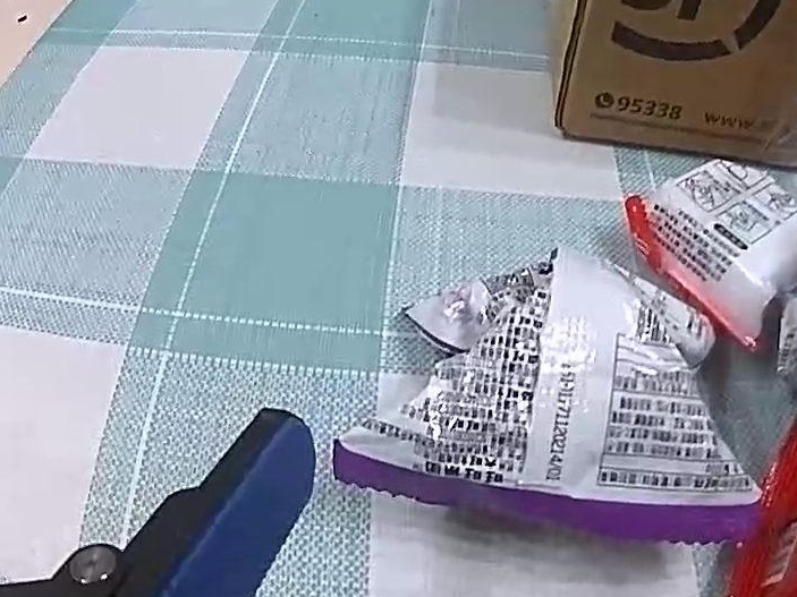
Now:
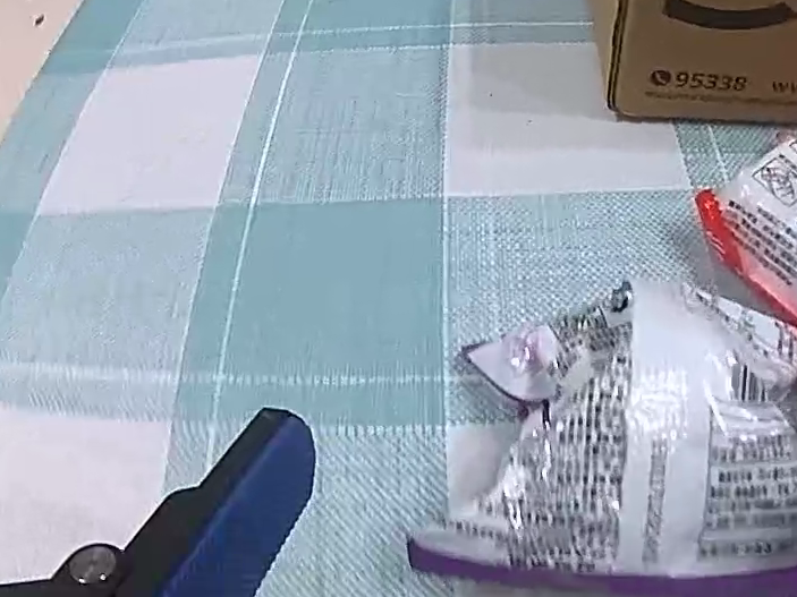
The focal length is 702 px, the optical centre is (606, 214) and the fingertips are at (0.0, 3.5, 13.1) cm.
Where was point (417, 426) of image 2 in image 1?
[353, 371]
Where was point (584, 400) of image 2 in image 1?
[505, 323]
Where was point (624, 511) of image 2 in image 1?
[532, 425]
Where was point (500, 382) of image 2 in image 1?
[433, 331]
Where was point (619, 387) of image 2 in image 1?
[537, 315]
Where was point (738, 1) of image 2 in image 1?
[679, 34]
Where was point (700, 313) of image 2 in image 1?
[616, 279]
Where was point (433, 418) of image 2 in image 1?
[369, 366]
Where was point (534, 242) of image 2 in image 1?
[477, 230]
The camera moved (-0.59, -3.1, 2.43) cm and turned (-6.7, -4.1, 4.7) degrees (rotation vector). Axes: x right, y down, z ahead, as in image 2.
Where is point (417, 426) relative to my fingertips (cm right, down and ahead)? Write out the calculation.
In image 1: (353, 371)
Lens distortion: significant, but it mostly cancels in the depth
Without the rotation = (353, 371) rotated by (6.7, 4.1, -4.7) degrees = (423, 301)
Parallax in y = 301 − 426 = -125 px
Pixels from centre = 301 − 214 = 87 px
Depth = (focal length × move down − pixels from centre × move ahead) / parallax = (702 × (-3.1) − 87 × 2.43) / (-125) = (-2176.2 − 211.41) / (-125) = -2387.61 / (-125) = 19.1 cm
Right of the camera ≈ -5.5 cm
Down from the camera ≈ 6.1 cm
From the fingertips = (right, down, depth) − fingertips = (-5.5, 6.1, 19.1) − (0.0, 3.5, 13.1) = (-5.5, 2.6, 6.0) cm
Between the fingers? no
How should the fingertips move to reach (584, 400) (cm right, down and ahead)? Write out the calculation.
In image 1: (505, 323)
Lens distortion: small
Without the rotation = (505, 323) rotated by (6.7, 4.1, -4.7) degrees = (562, 245)
Parallax in y = 245 − 400 = -155 px
Pixels from centre = 245 − 214 = 31 px
Depth = (focal length × move down − pixels from centre × move ahead) / parallax = (702 × (-3.1) − 31 × 2.43) / (-155) = (-2176.2 − 75.33) / (-155) = -2251.53 / (-155) = 14.5 cm
Right of the camera = (x − centre x) × depth / focal length = (584 − 606) × 14.5 / 702 = -0.5 cm
Down from the camera = (y − centre y) × depth / focal length = (400 − 214) × 14.5 / 702 = 3.8 cm
From the fingertips = (right, down, depth) − fingertips = (-0.5, 3.8, 14.5) − (0.0, 3.5, 13.1) = (-0.5, 0.3, 1.4) cm
Between the fingers? maybe
